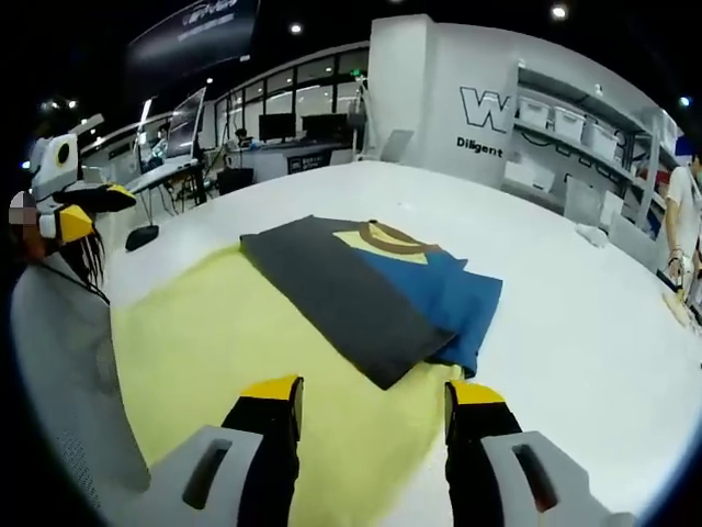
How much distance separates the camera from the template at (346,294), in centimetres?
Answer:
24.5 centimeters
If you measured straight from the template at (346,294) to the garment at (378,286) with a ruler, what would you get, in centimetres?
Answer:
4.0 centimeters
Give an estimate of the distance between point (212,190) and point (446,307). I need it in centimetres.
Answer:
424.5 centimeters
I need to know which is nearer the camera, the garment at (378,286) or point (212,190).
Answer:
the garment at (378,286)
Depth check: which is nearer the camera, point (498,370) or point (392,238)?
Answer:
point (498,370)
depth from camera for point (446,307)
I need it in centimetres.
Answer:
22.9 centimeters
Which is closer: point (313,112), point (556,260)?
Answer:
point (556,260)
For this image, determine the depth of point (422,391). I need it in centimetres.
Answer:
16.0 centimeters
